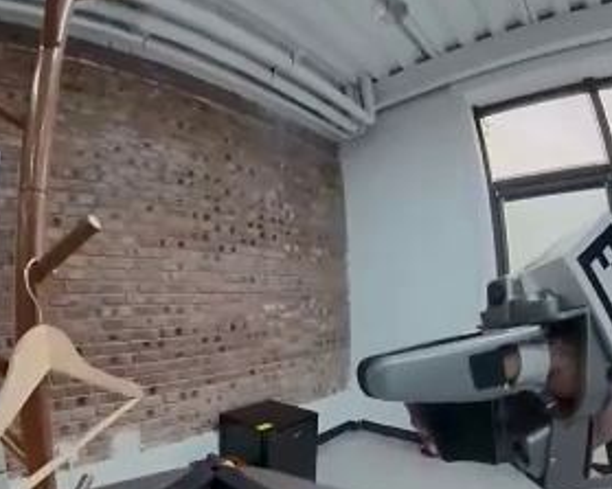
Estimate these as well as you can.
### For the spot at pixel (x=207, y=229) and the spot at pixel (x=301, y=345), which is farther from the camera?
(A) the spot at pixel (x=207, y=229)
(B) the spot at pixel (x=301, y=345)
B

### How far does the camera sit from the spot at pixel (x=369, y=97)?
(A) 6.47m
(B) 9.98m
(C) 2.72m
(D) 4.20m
C

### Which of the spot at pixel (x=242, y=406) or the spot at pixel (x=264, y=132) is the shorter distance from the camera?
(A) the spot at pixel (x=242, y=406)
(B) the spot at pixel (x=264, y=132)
A

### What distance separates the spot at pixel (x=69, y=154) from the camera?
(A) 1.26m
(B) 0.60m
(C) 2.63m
A

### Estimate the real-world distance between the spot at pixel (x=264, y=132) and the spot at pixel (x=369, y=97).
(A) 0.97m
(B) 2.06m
A

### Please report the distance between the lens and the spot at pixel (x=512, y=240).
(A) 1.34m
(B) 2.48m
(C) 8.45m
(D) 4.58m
B

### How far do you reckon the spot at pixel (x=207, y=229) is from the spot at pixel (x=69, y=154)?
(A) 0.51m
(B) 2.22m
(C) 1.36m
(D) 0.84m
D

